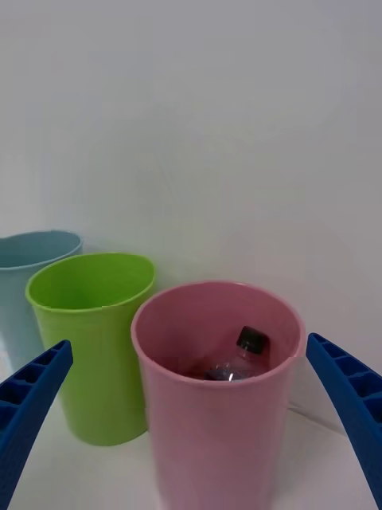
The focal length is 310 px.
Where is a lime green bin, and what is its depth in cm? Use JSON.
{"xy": [99, 315], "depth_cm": 33.0}
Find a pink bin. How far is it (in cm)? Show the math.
Position in the image: (202, 445)
Endpoints: (146, 395), (287, 395)
Span in the image = 287 - 146 = 141 px
Real span ≈ 13.0 cm
Depth = focal length × real span / span in the image = 310 × 13.0 / 141 = 28.6 cm
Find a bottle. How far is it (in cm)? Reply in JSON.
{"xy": [251, 353], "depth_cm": 36.9}
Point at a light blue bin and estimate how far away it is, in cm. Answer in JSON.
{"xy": [19, 330], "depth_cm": 48.2}
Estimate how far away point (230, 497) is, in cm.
31.1
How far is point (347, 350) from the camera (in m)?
0.389
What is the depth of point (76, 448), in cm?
41.8
